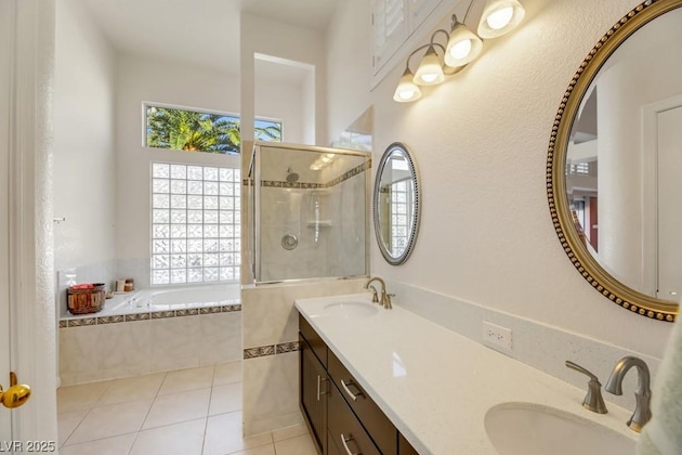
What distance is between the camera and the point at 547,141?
93 cm

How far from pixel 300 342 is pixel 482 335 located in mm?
1155

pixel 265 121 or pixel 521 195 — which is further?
pixel 265 121

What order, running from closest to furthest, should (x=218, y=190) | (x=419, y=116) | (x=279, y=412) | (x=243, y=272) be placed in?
(x=419, y=116)
(x=279, y=412)
(x=243, y=272)
(x=218, y=190)

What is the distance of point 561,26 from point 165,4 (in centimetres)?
345

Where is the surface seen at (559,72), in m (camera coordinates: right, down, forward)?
(0.69, -0.49, 0.89)

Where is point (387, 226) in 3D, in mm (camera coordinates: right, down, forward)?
(317, -3, 1934)

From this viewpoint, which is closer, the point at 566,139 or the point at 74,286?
the point at 566,139

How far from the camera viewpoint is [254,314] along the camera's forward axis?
1.81 metres

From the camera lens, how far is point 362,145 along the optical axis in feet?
7.40

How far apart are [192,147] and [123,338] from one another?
8.43ft

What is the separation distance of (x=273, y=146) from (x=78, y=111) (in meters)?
2.21

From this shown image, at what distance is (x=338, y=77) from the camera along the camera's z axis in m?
2.66

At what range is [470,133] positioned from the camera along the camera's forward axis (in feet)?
4.04

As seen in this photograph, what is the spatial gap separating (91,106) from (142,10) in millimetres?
1132

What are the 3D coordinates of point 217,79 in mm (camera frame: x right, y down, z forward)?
(-1777, -2115, 4001)

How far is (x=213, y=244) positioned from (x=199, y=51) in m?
2.51

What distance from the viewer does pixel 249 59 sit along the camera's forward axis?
8.74 ft

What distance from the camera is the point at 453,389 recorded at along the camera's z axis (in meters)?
0.83

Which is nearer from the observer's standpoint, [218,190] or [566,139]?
[566,139]

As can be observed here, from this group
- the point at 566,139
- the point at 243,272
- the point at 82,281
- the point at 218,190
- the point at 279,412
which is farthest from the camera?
the point at 218,190

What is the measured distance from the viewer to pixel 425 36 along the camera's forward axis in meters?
1.52

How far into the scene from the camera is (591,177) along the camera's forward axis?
0.80 metres
